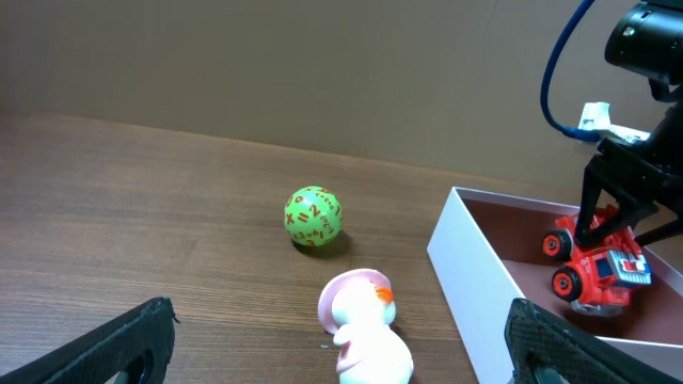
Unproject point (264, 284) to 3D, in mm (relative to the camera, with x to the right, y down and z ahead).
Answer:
(-74, 86, 324)

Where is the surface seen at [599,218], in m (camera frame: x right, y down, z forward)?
(0.252, 0.025, 0.338)

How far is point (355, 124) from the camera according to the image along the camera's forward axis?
59.6 cm

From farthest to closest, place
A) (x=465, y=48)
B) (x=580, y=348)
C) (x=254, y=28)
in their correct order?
(x=465, y=48) → (x=254, y=28) → (x=580, y=348)

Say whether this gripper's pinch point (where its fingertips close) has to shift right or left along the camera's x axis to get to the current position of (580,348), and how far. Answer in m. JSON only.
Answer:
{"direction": "right", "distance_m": 0.047}

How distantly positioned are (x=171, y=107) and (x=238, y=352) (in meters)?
0.436

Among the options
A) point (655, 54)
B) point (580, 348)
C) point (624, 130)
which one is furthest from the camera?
point (624, 130)

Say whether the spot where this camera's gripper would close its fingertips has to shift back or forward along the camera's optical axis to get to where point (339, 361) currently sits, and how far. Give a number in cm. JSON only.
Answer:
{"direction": "forward", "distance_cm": 14.6}

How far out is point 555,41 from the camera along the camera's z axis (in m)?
0.550

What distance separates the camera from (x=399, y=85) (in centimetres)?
56.7

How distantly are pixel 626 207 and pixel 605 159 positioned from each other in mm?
46

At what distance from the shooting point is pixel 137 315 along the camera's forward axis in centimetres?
8.0

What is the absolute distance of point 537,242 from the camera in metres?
0.426

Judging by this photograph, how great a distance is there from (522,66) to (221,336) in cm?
58.8

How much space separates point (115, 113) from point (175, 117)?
9.1cm

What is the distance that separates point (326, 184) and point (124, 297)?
30.1cm

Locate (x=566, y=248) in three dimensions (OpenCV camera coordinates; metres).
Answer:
(0.232, 0.058, 0.358)

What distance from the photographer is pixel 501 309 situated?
262 millimetres

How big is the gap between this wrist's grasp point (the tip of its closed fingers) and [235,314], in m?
0.225

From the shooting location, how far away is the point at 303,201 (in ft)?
1.173

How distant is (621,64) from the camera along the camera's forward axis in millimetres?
309

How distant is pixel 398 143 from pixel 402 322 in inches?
14.65

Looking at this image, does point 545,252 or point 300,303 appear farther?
point 545,252

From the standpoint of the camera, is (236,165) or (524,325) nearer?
(524,325)

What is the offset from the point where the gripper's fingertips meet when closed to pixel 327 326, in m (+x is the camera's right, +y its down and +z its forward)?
(-0.012, 0.075, 0.185)

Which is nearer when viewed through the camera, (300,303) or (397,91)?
(300,303)

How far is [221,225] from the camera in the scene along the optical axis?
0.386 m
